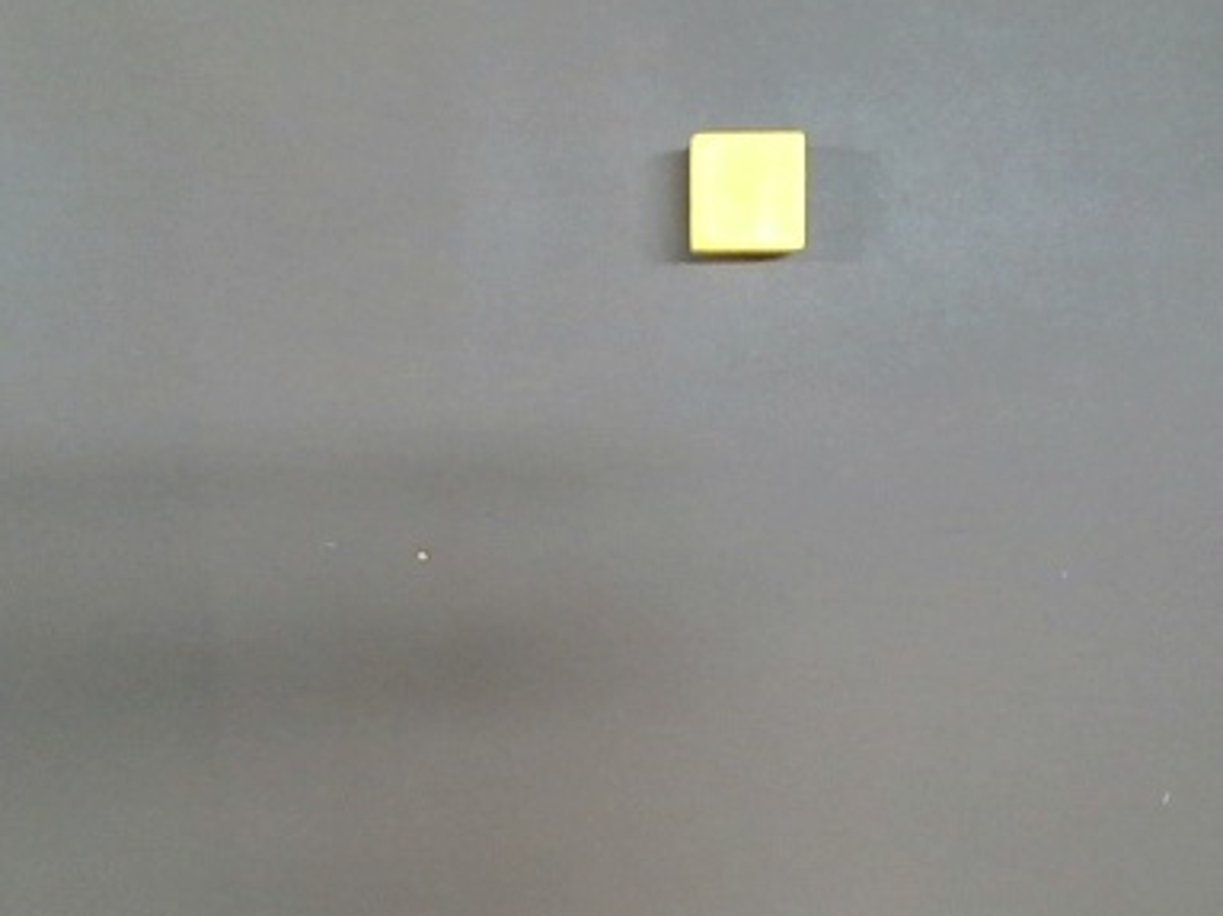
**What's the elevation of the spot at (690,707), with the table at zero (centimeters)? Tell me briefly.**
The spot at (690,707) is 0.0 cm above the table.

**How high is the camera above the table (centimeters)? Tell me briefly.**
The camera is 59.1 cm above the table.

